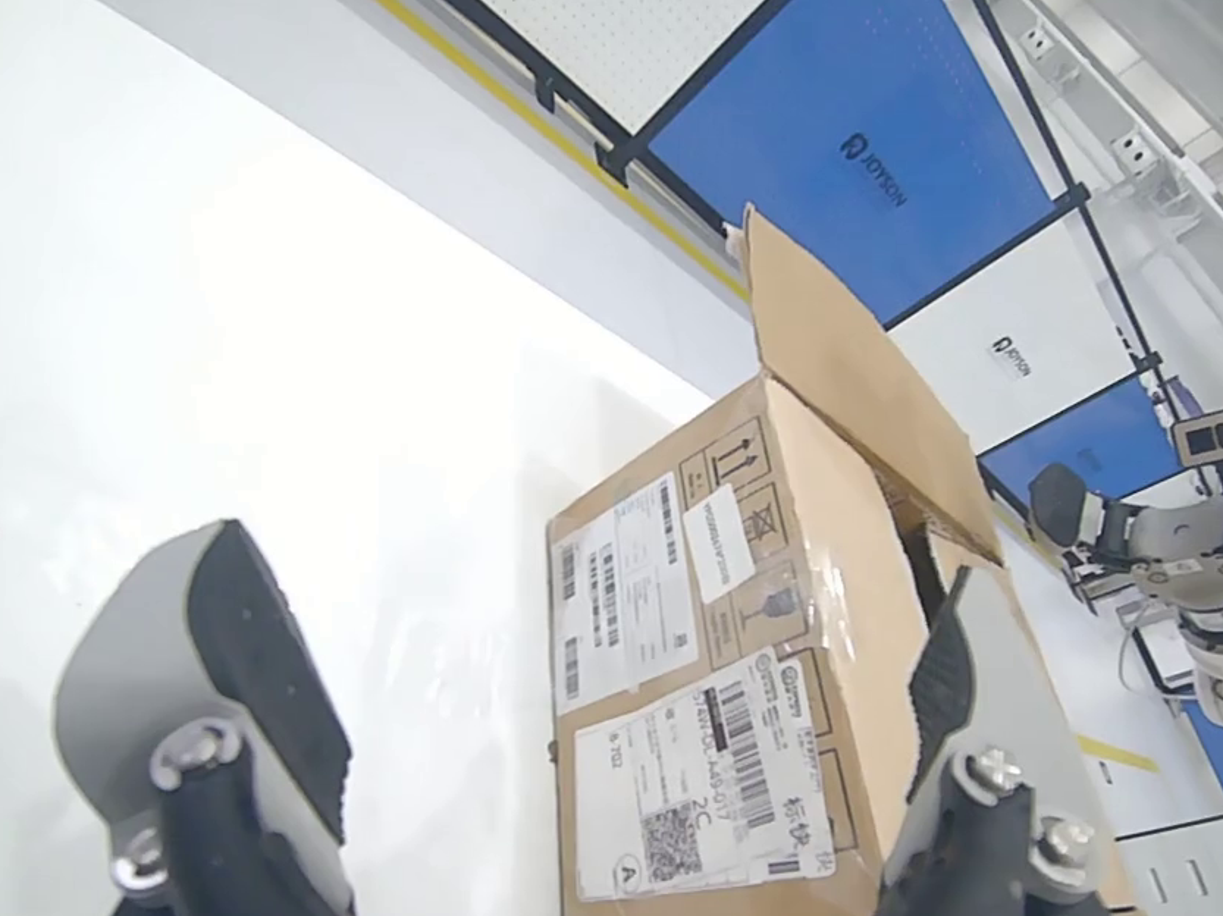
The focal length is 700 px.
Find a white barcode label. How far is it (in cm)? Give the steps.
Location: (703, 787)
Edges: (687, 689), (707, 887)
Span in pixels = √((707 − 687)² + (887 − 689)²) = 199 px
Actual span ≈ 7.8 cm
Distance = focal length × actual span / span in pixels = 700 × 7.8 / 199 = 27.4 cm
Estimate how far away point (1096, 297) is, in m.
2.991
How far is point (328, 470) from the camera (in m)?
0.328
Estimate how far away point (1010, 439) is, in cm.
383.3
